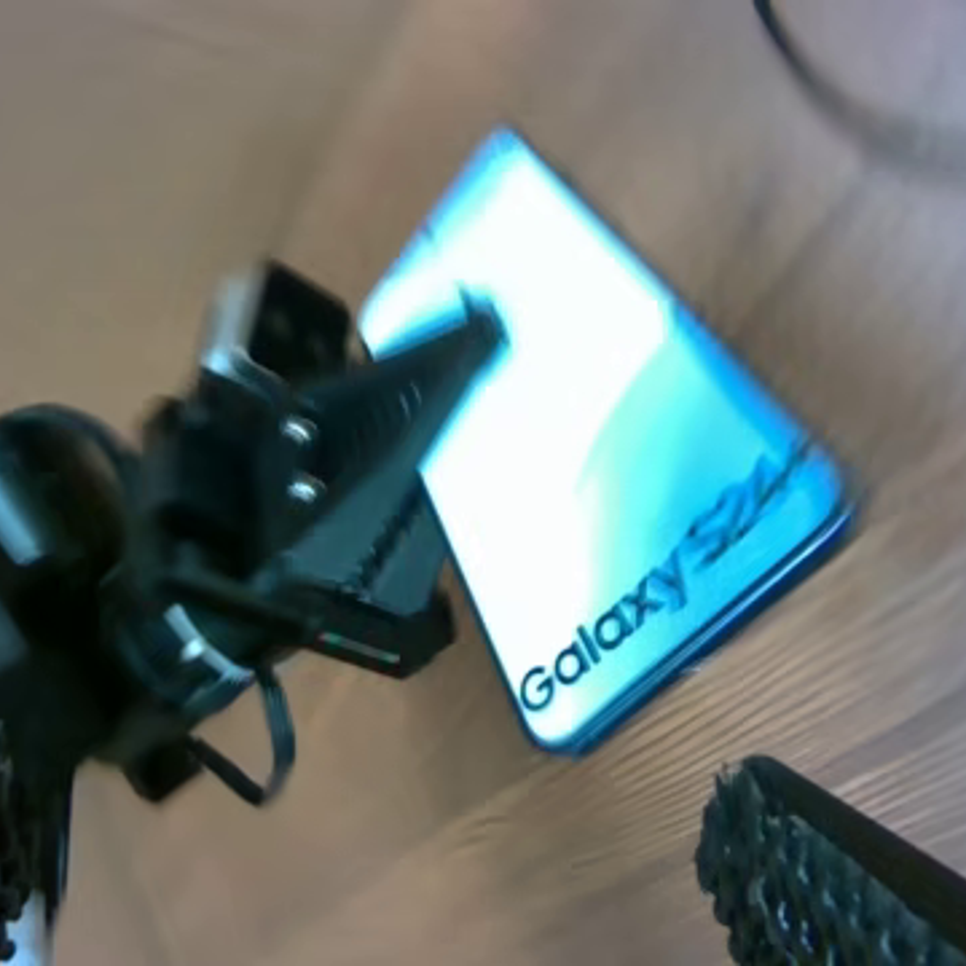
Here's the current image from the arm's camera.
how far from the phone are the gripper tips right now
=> 115 millimeters.
